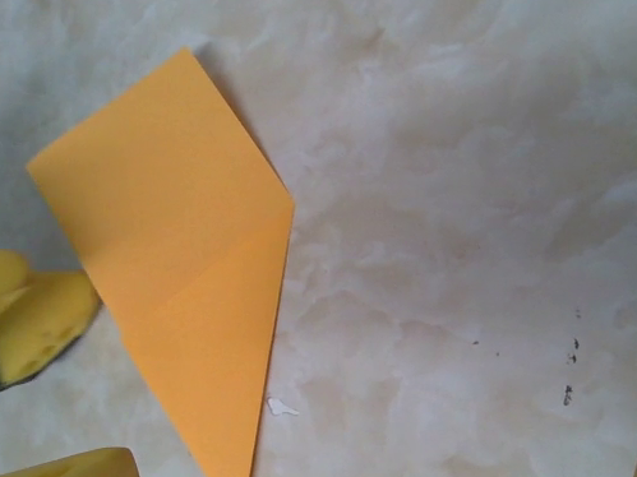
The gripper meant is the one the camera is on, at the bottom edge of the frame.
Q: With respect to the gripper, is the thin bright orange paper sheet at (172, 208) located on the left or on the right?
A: The thin bright orange paper sheet at (172, 208) lies to the gripper's left.
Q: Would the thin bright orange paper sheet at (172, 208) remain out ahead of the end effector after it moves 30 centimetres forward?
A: No.
